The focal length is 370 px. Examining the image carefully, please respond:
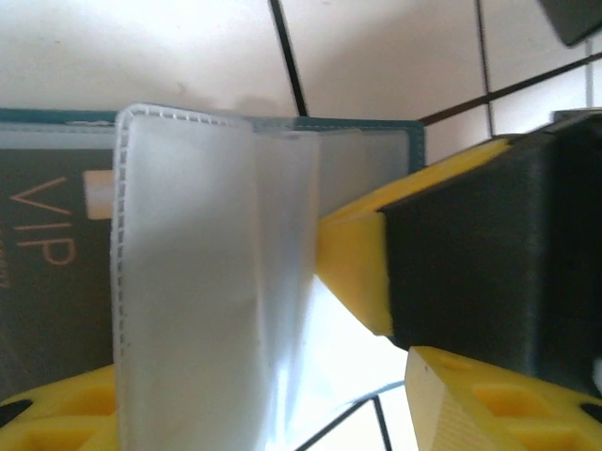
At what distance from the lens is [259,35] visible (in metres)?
0.11

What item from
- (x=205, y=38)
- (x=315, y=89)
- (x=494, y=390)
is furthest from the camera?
(x=315, y=89)

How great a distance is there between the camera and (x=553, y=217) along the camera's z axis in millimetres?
75

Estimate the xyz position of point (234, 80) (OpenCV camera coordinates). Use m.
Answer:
(-0.019, -0.043, 0.108)

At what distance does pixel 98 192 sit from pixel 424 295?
8.1 centimetres

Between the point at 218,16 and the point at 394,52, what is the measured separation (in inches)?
2.67

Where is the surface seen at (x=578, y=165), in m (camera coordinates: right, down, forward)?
(0.056, -0.012, 0.074)

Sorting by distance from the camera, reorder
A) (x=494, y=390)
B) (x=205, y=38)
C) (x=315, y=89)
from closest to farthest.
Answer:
1. (x=494, y=390)
2. (x=205, y=38)
3. (x=315, y=89)

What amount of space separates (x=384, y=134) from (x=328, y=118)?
2.4cm

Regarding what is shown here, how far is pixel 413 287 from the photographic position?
0.09m

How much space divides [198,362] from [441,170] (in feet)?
0.26

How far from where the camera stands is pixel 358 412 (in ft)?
0.51

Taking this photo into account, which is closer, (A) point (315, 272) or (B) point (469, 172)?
(B) point (469, 172)

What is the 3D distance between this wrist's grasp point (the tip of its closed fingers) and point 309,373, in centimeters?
4.3

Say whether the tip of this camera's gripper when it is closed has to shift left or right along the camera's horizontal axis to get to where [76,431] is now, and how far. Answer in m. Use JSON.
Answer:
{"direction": "left", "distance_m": 0.036}

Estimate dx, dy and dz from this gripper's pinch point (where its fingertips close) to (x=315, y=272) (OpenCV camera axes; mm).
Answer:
(4, -19, 30)

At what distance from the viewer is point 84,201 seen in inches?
3.39

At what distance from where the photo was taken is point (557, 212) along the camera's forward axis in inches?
2.96

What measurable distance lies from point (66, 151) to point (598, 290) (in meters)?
0.12

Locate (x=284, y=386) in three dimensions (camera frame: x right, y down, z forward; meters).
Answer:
(-0.005, 0.053, 0.124)

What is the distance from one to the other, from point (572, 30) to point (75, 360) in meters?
0.15

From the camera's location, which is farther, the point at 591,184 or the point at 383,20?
the point at 383,20

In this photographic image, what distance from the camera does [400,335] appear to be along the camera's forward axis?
0.09 m

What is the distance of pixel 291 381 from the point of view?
126 mm

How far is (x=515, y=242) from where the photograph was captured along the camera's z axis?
0.08 metres

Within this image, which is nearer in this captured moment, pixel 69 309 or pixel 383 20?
pixel 69 309

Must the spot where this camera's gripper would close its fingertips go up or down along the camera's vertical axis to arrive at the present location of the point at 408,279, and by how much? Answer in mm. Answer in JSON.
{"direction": "up", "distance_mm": 22}
